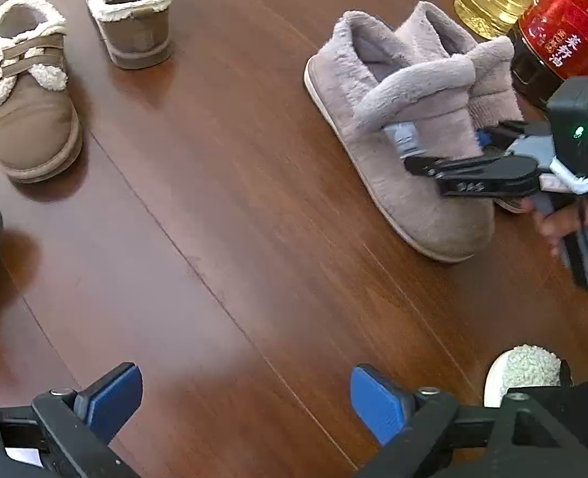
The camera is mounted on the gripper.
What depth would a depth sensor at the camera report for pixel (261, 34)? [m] Maybe 0.475 meters.
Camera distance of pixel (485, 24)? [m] Around 0.562 meters.
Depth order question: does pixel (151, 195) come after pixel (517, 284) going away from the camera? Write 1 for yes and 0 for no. 0
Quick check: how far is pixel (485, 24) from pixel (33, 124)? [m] It comes to 0.664 meters.
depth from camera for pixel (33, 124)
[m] Somewhere near 0.317 meters.
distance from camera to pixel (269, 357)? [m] Depth: 0.341 meters.
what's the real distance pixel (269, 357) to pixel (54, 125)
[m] roughly 0.293 meters
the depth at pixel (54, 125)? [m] 0.326 meters, roughly.
